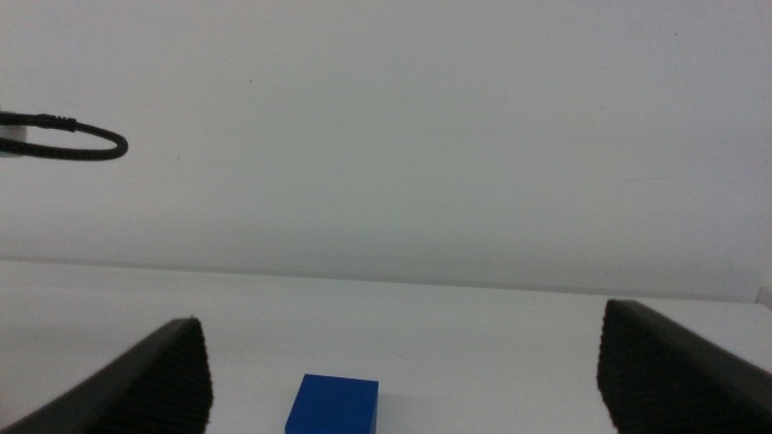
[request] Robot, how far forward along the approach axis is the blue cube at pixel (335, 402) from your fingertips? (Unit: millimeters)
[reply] 207 mm
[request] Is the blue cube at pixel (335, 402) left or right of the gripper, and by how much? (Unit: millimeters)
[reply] Left 40 mm
